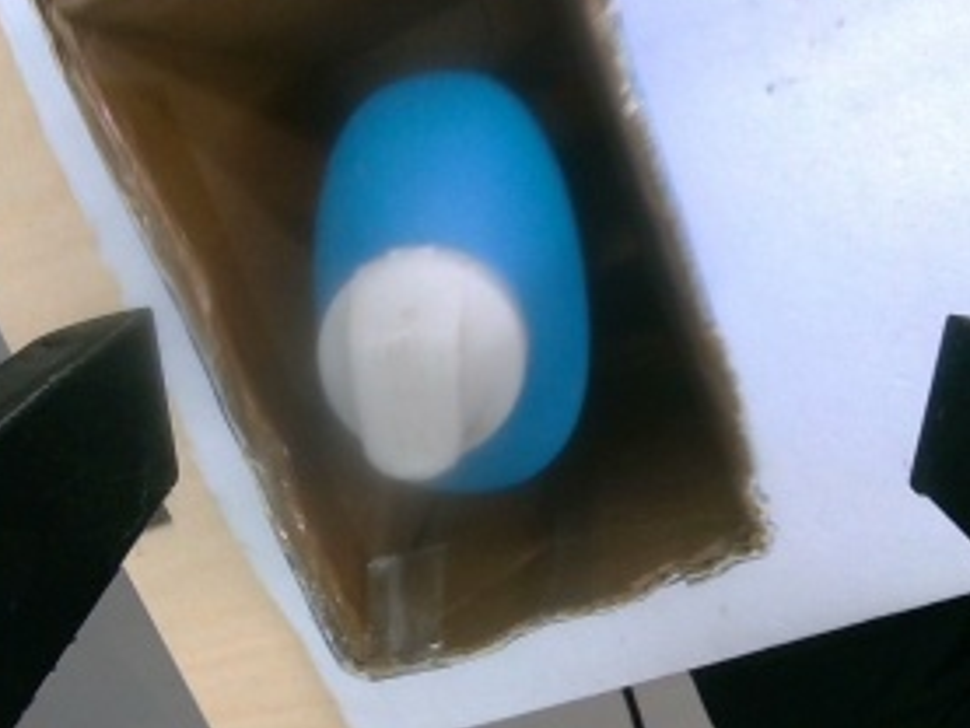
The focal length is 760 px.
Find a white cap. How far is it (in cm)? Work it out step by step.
Position in the image: (421, 362)
Edges: (358, 267), (485, 435)
Apparent span = sqrt((485 - 358)^2 + (435 - 267)^2) = 211 px
True span ≈ 3.2 cm
Depth = focal length * true span / apparent span = 760 * 3.2 / 211 = 11.5 cm
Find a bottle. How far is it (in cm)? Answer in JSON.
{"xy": [453, 288], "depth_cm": 11.2}
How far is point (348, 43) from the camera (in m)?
0.264
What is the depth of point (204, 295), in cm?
15.7
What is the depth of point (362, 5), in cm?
22.3
